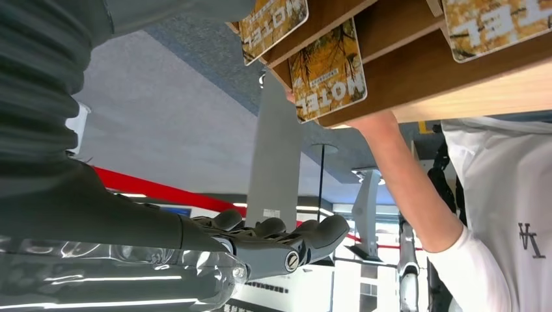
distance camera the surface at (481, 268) 0.530m.
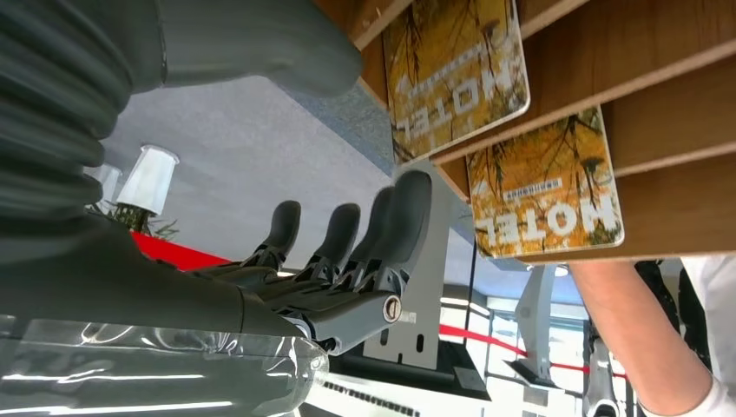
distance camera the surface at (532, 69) 0.117m.
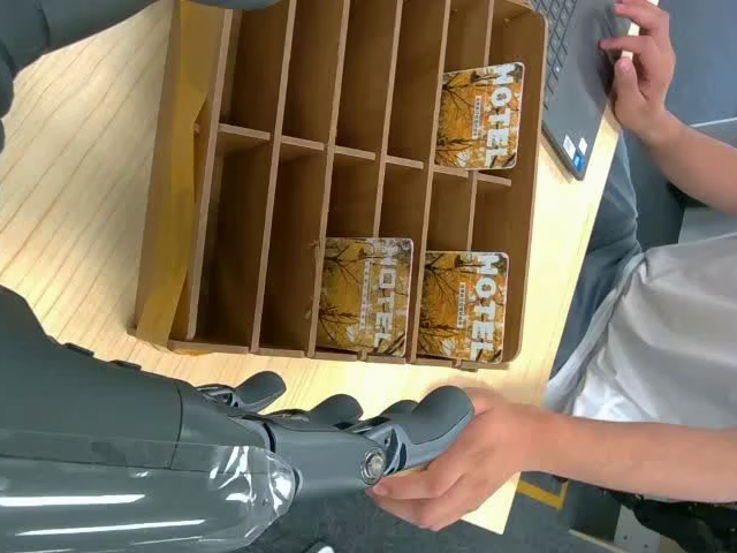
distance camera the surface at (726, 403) 0.649m.
